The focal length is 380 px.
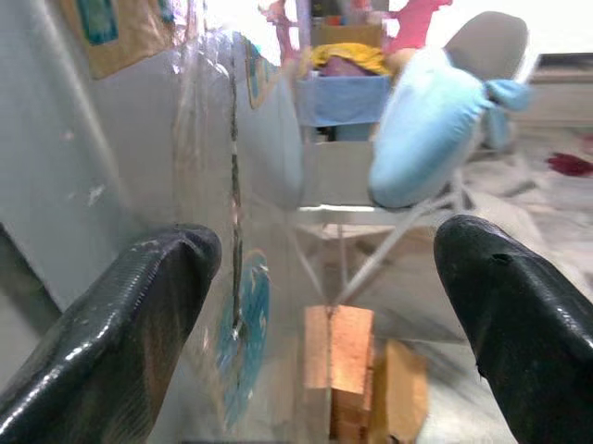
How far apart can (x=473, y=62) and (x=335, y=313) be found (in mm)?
627

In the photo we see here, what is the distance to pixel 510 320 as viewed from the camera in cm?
7.1

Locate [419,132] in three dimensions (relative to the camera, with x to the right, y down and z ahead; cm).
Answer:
(23.5, -17.3, 73.8)

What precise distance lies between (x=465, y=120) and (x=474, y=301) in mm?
653

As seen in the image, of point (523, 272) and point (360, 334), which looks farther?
point (360, 334)

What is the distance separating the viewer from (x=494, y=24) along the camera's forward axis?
0.79 metres

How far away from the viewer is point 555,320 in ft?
0.20

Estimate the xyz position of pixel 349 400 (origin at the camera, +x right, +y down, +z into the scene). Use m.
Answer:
(0.100, 0.357, 0.744)

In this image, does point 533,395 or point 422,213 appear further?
point 422,213

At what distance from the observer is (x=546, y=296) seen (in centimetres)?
6.4

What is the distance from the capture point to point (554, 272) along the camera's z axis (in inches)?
2.68

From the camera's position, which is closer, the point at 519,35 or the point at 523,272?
the point at 523,272

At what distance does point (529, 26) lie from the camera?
0.69 metres

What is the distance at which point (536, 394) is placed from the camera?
6.5 centimetres

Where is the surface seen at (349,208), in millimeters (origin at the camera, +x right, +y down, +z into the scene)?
(113, -28, 846)

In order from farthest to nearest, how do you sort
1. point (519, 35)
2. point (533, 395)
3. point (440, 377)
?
1. point (440, 377)
2. point (519, 35)
3. point (533, 395)

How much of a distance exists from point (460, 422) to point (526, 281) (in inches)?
37.40

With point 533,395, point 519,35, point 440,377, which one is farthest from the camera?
point 440,377

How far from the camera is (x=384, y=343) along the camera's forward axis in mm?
1024

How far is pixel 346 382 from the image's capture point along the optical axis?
744 millimetres

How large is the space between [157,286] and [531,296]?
67 mm

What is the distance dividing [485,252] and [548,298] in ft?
0.06

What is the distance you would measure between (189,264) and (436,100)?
0.75m
